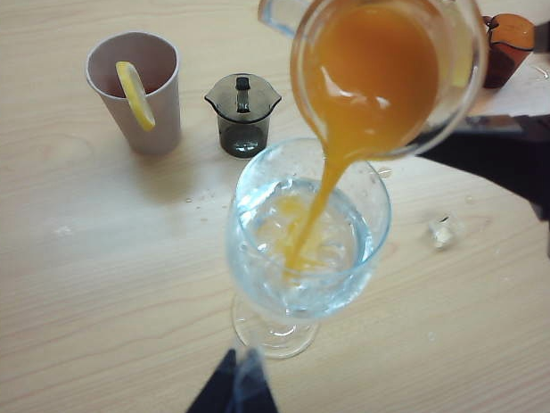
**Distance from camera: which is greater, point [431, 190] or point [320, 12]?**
Point [431, 190], I'd say.

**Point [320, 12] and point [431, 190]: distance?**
Around 0.305m, point to point.

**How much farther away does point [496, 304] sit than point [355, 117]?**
I'd say 0.210m.

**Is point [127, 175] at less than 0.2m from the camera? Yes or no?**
no

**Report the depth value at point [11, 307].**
Estimated at 0.329m.

